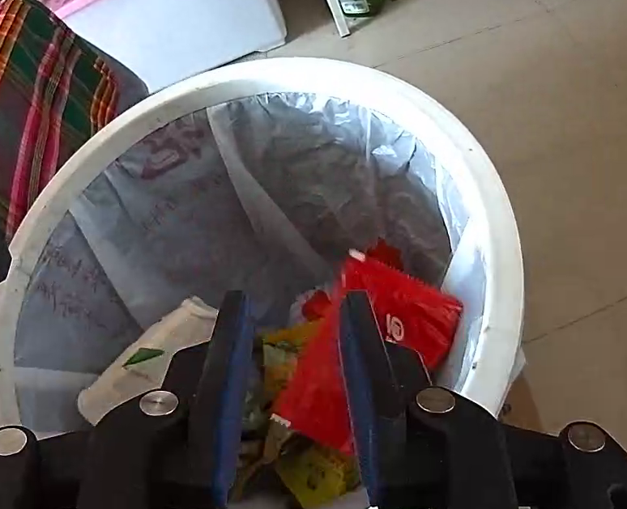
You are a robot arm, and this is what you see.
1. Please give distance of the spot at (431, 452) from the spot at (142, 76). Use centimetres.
109.5 cm.
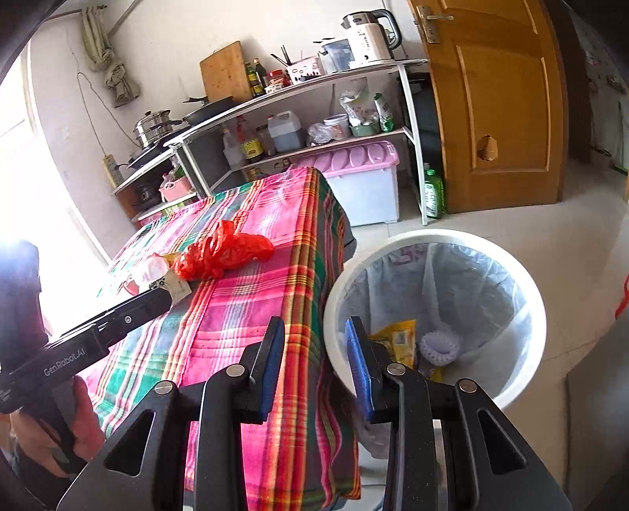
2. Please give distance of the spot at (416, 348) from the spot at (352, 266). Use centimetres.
18.6 cm.
